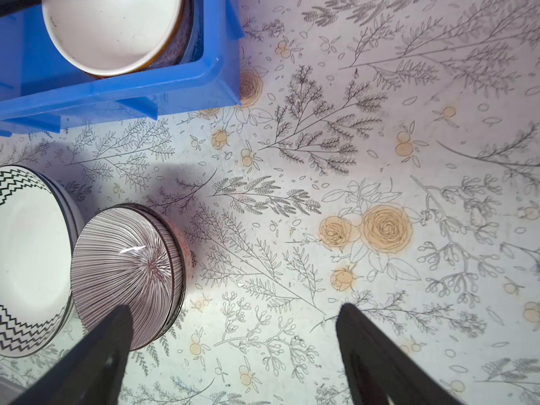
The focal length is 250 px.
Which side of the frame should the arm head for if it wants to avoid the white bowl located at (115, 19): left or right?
Right.

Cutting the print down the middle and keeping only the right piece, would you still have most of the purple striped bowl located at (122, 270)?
No.

